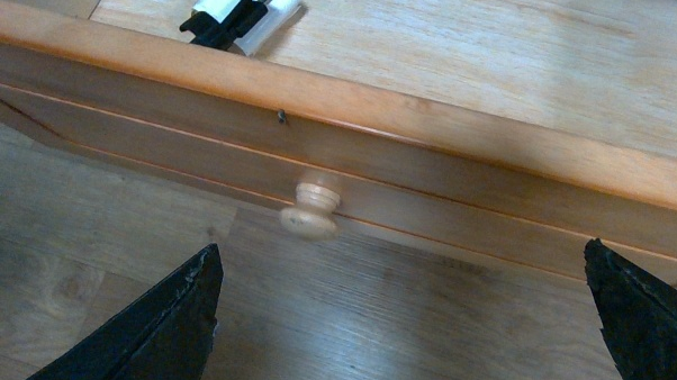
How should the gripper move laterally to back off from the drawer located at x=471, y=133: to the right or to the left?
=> left
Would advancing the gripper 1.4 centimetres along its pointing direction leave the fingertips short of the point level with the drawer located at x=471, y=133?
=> yes
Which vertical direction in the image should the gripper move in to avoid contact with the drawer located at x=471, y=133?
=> down
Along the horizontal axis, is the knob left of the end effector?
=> yes
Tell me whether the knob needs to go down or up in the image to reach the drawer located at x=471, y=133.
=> up
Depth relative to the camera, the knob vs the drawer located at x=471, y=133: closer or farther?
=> farther
